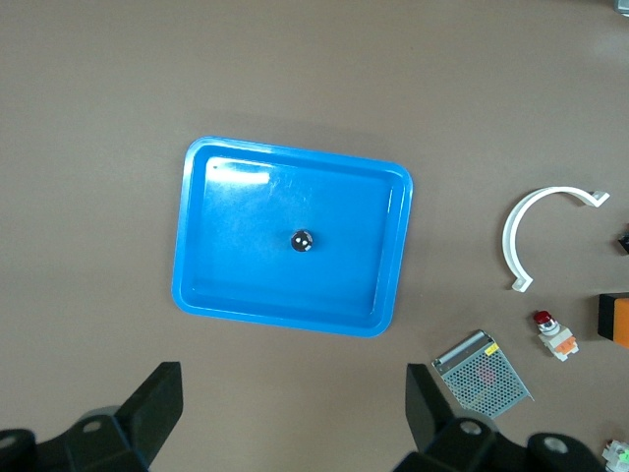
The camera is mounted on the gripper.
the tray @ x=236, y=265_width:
0.34 m
